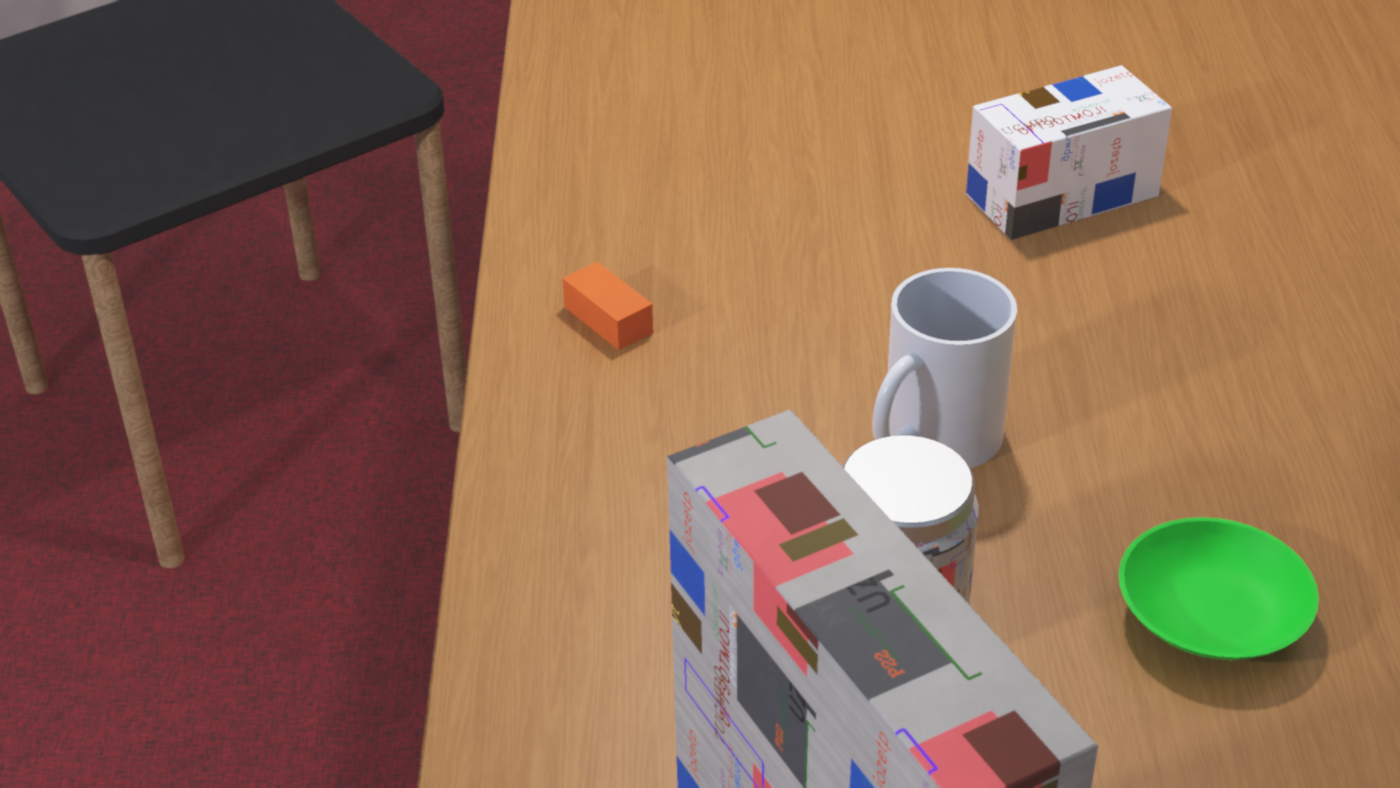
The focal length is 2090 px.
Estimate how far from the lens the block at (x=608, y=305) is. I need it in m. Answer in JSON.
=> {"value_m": 1.37}
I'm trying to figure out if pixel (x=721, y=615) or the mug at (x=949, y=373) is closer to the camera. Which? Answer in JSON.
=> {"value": "pixel (x=721, y=615)"}
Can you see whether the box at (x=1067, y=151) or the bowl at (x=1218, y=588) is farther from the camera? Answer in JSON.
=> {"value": "box"}
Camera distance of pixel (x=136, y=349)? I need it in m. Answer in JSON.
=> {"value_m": 2.63}
